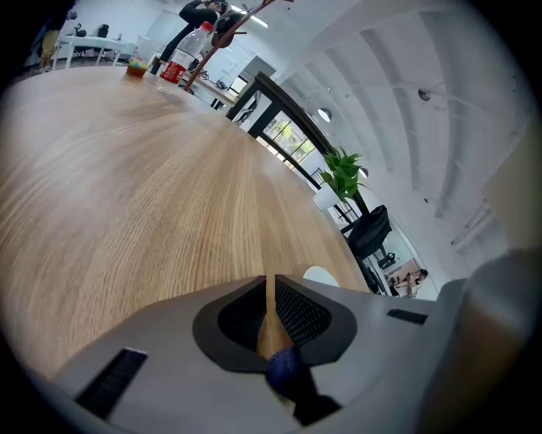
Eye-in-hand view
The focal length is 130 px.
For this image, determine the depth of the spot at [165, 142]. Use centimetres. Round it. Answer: About 13 centimeters from the camera.
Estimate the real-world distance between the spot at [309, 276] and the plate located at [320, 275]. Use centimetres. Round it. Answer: It comes to 4 centimeters.
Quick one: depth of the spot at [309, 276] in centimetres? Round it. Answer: I'd estimate 16 centimeters.
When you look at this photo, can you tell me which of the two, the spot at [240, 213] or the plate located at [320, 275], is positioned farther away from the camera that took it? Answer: The plate located at [320, 275], by depth.
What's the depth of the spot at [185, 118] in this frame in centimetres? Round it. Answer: Around 20 centimeters.
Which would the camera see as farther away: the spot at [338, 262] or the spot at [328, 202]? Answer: It's the spot at [328, 202].
